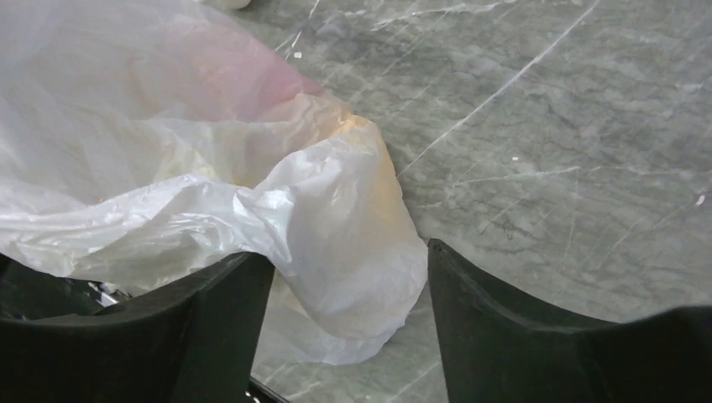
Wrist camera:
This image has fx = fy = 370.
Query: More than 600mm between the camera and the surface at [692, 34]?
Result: No
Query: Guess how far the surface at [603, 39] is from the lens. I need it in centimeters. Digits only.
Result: 28.0
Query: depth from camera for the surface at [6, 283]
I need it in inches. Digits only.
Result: 13.2
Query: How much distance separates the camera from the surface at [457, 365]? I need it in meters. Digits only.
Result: 0.105
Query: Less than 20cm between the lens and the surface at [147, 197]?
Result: Yes
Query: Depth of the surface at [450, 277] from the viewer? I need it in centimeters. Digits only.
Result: 11.2
